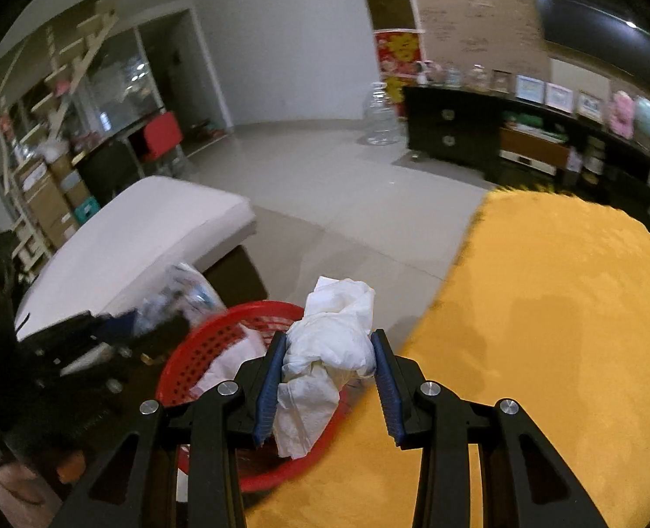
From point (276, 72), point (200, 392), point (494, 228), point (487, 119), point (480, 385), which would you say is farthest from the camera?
point (276, 72)

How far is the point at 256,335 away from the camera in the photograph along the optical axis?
0.285 meters

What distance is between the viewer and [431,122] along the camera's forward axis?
3.706ft

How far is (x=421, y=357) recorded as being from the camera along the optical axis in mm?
221

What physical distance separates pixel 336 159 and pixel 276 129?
4.624 feet

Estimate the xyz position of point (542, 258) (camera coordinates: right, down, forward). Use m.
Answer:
(0.278, -0.011, 0.262)

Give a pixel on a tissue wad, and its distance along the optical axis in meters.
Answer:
(332, 336), 0.100 meters

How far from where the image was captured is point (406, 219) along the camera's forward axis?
3.320ft

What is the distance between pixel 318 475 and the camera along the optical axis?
0.531 feet

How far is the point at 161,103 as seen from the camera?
2.391 metres

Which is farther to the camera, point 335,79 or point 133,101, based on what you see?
point 133,101

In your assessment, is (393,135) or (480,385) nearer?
(480,385)

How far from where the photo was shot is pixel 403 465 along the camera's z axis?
0.510 feet

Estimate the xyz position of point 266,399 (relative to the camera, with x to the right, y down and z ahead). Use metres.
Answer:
(-0.018, 0.042, 0.075)

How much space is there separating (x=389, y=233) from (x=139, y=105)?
3.391 meters

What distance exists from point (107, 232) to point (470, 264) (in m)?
0.822

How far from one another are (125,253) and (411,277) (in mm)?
765

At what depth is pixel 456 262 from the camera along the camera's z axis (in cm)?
29.4
